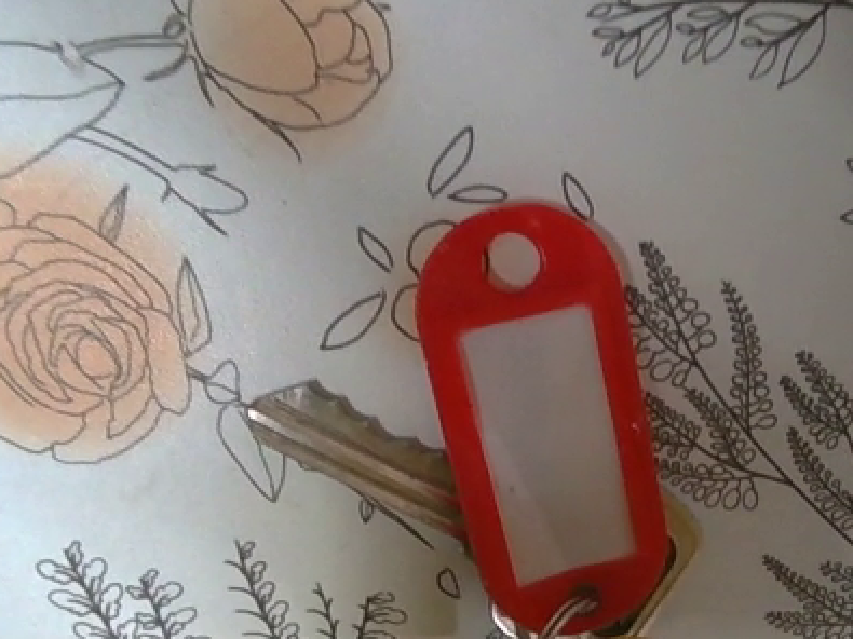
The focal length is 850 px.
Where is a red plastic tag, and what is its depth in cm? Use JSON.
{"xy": [532, 359], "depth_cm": 9.2}
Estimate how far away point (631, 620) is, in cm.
10.3
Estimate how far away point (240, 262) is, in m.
0.087
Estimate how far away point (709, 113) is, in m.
0.086
